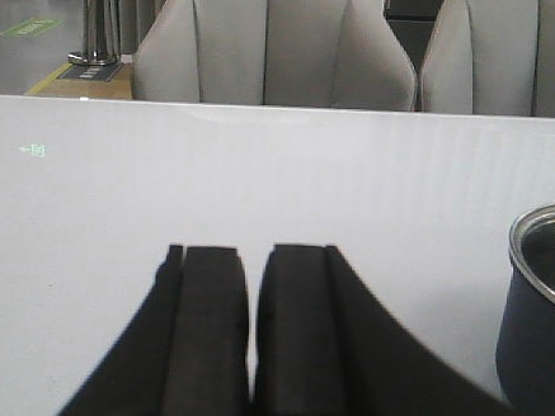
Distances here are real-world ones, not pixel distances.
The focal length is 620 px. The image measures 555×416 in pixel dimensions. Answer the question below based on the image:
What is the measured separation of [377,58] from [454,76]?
13.6 centimetres

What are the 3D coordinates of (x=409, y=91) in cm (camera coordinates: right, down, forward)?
(21.4, -18.8, 101.0)

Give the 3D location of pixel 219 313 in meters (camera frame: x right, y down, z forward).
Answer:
(-0.009, 0.015, 0.094)

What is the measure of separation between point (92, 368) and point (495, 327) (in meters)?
0.27

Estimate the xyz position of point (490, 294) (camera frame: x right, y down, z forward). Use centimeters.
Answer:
(15.6, 6.3, 48.0)

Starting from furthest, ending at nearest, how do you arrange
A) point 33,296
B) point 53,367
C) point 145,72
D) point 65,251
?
1. point 145,72
2. point 65,251
3. point 33,296
4. point 53,367

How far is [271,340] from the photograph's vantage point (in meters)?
0.09

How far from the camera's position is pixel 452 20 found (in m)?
1.06

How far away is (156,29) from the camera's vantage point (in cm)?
97.8

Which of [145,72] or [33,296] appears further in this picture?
[145,72]

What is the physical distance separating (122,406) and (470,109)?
109.8 centimetres

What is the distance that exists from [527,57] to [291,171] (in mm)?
653

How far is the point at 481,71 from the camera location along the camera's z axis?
1.09 meters

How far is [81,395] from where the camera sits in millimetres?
75

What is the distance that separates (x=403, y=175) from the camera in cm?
67.2

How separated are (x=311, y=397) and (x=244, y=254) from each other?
1.406 feet

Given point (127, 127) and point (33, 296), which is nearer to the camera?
point (33, 296)

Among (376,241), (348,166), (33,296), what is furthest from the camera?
(348,166)

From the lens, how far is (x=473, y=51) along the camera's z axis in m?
1.08

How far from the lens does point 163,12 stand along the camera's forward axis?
1.00m

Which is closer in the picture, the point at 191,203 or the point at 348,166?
the point at 191,203

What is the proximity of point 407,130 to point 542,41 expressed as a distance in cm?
46.8

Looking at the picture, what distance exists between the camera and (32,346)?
1.310 ft
